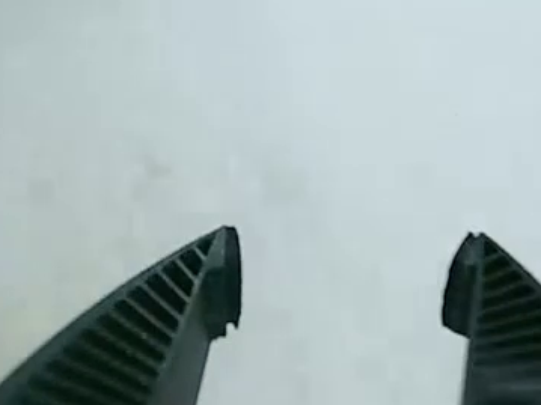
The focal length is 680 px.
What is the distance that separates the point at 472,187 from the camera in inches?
13.95

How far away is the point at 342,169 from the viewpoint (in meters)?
0.358

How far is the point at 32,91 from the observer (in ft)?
1.237

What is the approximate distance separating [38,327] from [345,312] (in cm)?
14.3

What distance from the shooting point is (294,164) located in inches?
14.15

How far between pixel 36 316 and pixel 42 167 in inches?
3.09

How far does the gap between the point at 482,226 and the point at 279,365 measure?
124mm

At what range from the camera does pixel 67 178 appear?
0.355 meters

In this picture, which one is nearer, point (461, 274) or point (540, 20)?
point (461, 274)

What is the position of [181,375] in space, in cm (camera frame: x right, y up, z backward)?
(-1.3, -2.6, -10.4)

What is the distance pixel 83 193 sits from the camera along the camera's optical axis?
35.1cm

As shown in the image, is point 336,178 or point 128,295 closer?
point 128,295

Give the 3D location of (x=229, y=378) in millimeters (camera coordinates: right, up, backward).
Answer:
(-18, -79, -314)

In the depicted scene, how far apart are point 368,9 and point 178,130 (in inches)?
5.49

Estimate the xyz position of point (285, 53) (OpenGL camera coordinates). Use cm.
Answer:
(0.9, 8.7, -39.0)

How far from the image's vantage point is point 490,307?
0.340 feet

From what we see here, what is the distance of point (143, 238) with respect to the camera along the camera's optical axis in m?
0.341

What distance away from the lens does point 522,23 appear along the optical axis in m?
0.400

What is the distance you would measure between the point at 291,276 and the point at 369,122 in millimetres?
99

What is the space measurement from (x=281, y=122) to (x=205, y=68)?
0.056m

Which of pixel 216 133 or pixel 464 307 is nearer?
pixel 464 307
